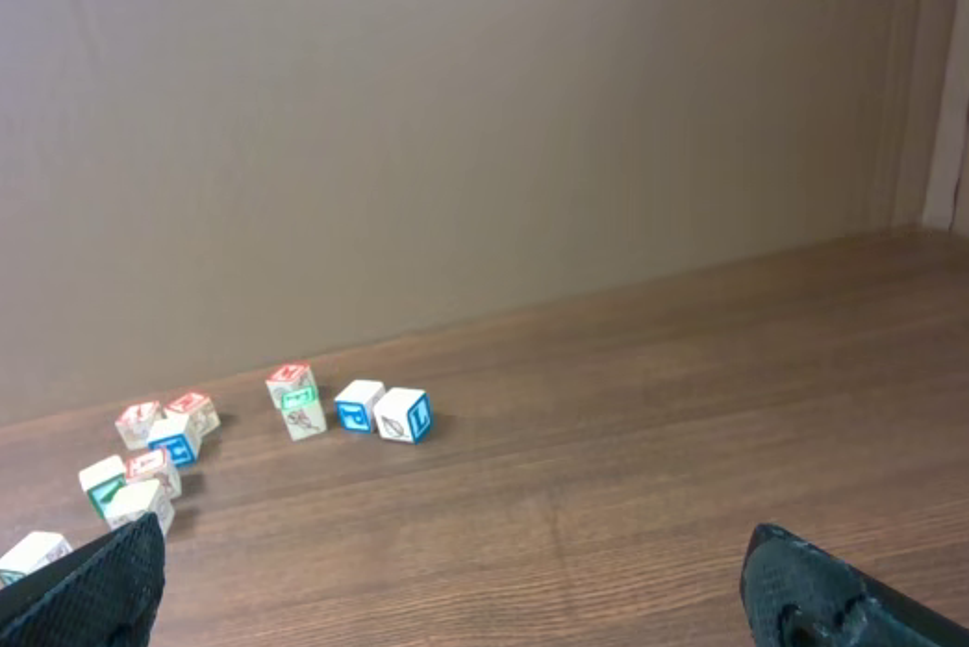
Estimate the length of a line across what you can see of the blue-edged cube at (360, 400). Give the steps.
True size ≈ 4.1 cm
Endpoints: (360, 380), (360, 431)
Size in the image = 431 - 380 = 51 px
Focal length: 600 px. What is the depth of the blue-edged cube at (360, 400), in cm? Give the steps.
Depth = focal length × true size / size in the image = 600 × 4.1 / 51 = 48.2 cm
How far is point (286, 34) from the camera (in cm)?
51.4
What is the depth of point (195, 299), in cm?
60.6
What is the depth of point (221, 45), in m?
0.513
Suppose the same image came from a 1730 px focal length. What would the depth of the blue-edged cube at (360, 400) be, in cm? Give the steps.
Depth = focal length × true size / size in the image = 1730 × 4.1 / 51 = 139.1 cm
